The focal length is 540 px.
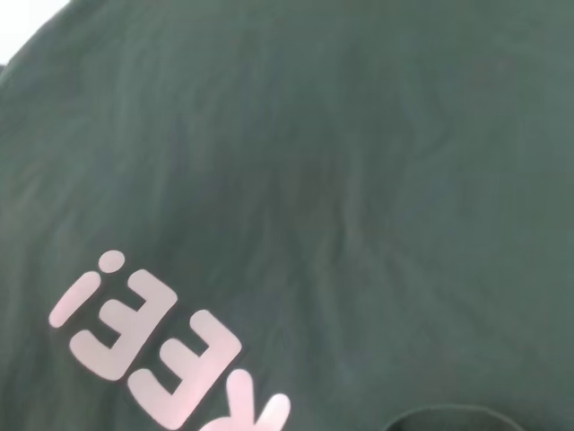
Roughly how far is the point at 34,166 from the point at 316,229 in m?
0.18

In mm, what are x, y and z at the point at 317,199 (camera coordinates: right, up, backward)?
(15, 10, -309)

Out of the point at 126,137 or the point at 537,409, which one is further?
the point at 126,137

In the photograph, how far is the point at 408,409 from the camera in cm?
25.4

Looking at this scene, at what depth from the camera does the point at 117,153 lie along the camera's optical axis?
338 millimetres

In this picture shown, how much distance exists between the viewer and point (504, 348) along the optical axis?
26.1cm

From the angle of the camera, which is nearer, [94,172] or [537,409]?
[537,409]

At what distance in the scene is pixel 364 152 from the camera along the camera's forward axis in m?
0.32

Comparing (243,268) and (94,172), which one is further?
(94,172)

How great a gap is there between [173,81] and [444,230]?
19.9 centimetres

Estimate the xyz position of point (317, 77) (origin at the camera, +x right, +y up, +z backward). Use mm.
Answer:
(16, 90, -348)

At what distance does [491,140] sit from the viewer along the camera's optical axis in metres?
0.31

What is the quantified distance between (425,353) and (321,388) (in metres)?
0.05

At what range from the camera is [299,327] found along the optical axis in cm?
27.7

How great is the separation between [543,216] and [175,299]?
7.85 inches

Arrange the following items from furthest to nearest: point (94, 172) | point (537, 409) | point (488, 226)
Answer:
point (94, 172) > point (488, 226) > point (537, 409)

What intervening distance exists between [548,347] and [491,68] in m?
0.17

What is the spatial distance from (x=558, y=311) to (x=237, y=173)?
0.19 metres

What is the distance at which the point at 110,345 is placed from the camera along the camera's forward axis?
284 mm

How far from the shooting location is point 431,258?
0.29 meters

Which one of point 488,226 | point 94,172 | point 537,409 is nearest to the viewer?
point 537,409

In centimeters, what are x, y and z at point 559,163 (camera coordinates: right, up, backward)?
(14.7, 3.0, -30.2)

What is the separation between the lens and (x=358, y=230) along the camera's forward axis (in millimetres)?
298
